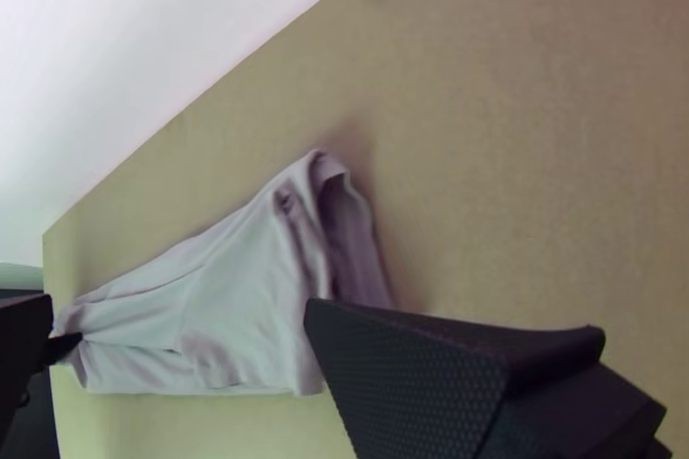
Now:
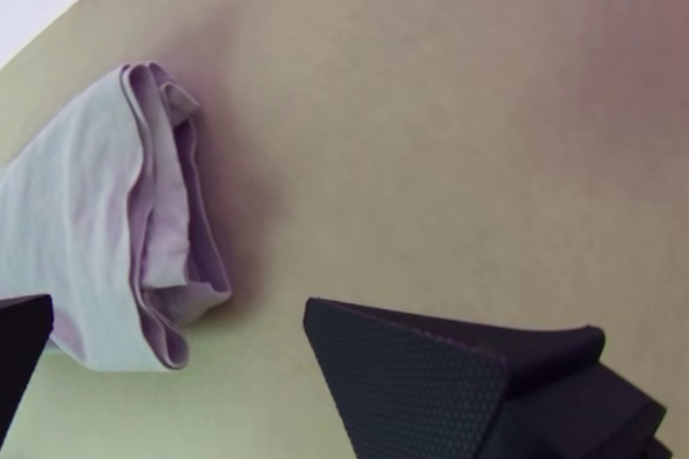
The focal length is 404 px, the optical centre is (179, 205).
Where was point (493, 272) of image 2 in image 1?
[455, 298]
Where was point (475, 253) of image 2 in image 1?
[442, 288]
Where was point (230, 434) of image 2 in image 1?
[305, 431]
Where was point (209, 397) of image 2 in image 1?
[290, 406]
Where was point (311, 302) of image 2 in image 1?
on the gripper
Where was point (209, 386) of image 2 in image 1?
[290, 399]
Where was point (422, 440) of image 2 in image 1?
on the gripper
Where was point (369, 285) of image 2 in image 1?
hidden
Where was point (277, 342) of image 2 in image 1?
hidden
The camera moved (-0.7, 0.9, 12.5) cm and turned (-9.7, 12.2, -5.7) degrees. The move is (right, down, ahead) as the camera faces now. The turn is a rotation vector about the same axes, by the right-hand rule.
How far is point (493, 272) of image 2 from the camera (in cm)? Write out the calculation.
In image 1: (455, 298)
Lens distortion: too large to triangulate
Depth ~ 13.1 cm
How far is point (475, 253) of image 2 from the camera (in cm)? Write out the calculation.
In image 1: (442, 288)
Lens distortion: too large to triangulate
Depth ~ 13.8 cm
